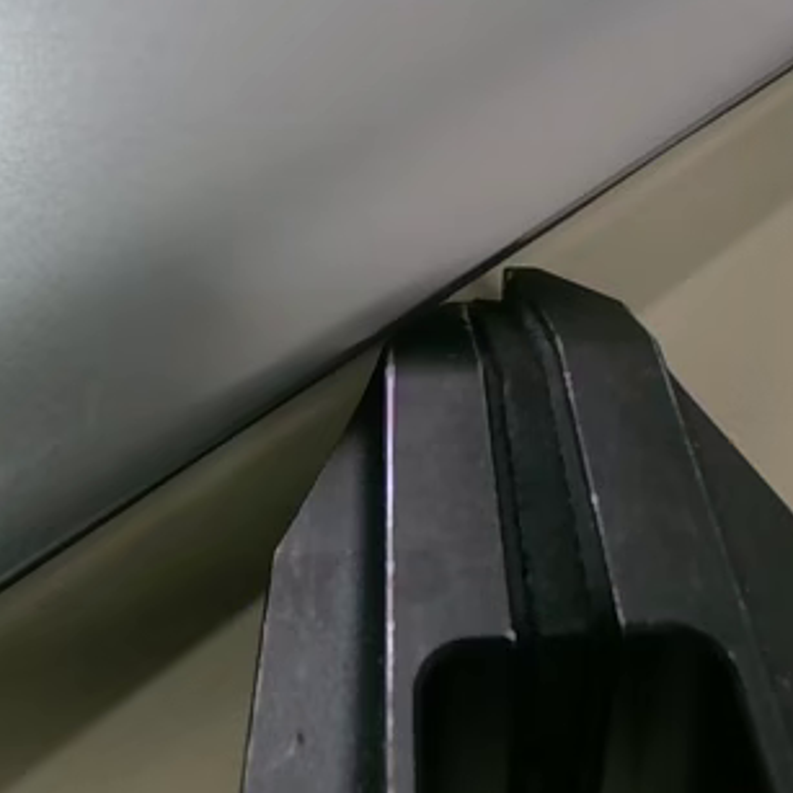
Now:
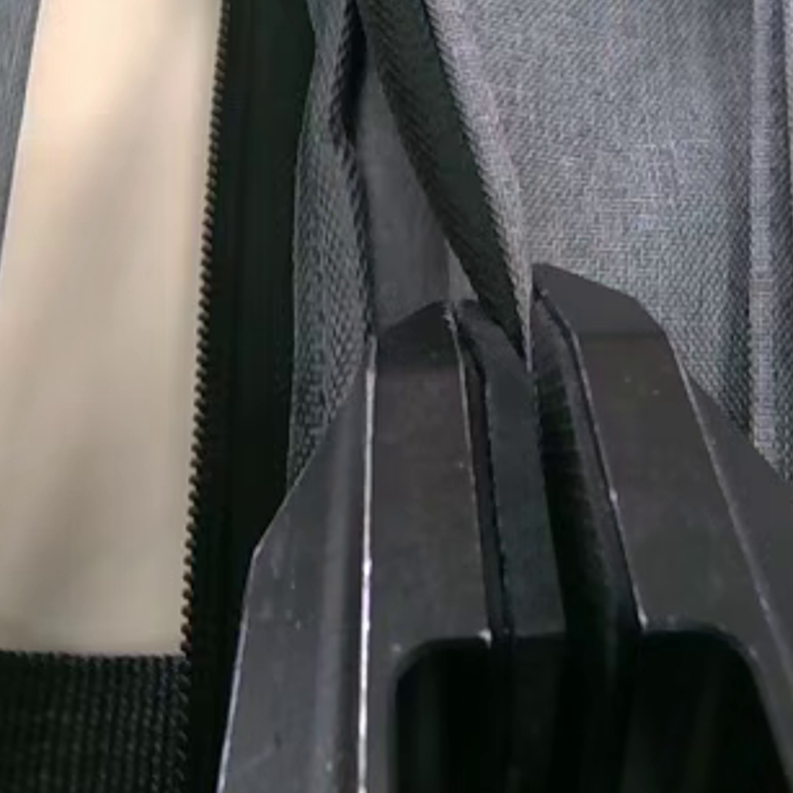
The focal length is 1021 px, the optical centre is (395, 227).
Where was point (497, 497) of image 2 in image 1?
on the gripper
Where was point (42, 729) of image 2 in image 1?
moved
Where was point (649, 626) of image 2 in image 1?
on the gripper
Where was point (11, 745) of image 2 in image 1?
moved
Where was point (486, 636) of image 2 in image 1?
on the gripper
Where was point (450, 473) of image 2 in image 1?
on the gripper
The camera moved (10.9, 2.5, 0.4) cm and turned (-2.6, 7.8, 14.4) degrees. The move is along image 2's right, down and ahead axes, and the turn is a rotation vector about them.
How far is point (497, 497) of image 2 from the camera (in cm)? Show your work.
Match in image 1: it moves with the camera, so can't triangulate
Depth ≈ 6.6 cm
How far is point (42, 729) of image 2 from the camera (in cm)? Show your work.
Match in image 1: it moved, so can't triangulate
Depth ≈ 8.6 cm
